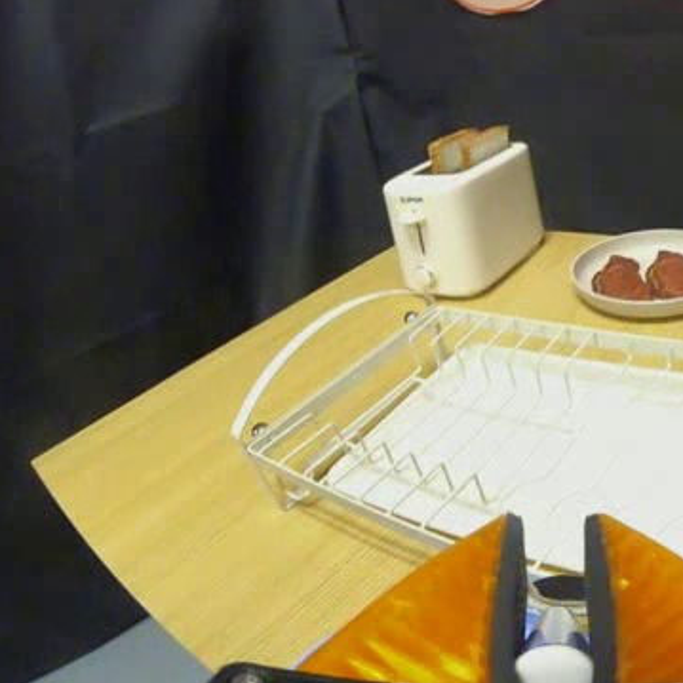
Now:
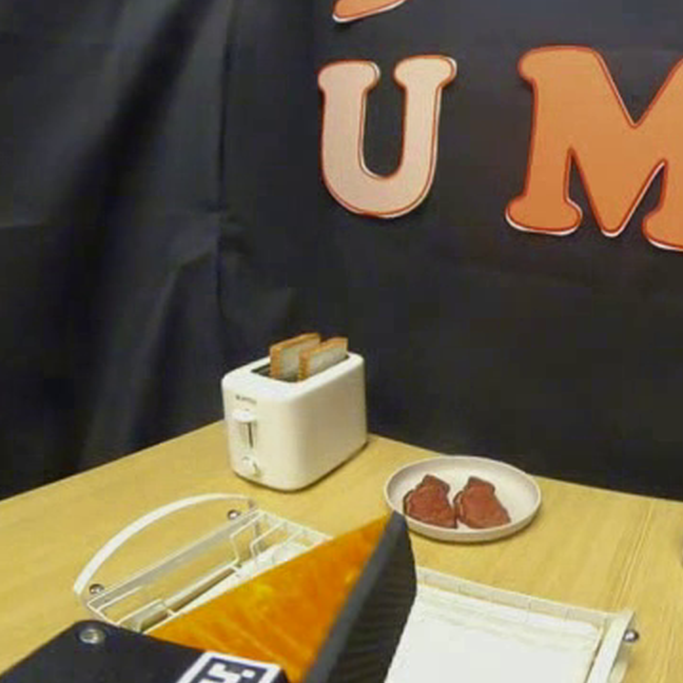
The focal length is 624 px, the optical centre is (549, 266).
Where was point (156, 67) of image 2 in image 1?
out of view
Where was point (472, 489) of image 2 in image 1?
[664, 262]
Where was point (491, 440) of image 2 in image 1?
[675, 215]
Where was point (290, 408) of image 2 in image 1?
[458, 199]
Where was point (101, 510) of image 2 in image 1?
[273, 351]
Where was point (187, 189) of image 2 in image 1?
[312, 39]
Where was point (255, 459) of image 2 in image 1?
[429, 266]
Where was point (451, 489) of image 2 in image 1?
[641, 265]
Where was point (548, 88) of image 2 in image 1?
out of view
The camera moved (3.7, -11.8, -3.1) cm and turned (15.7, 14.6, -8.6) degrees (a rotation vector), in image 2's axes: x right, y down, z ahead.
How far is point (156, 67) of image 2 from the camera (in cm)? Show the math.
In image 1: out of view, so can't triangulate
Depth by eye ≈ 93.6 cm
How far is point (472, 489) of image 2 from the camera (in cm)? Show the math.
In image 1: (664, 262)
Lens distortion: too large to triangulate
Depth by eye ≈ 70.8 cm
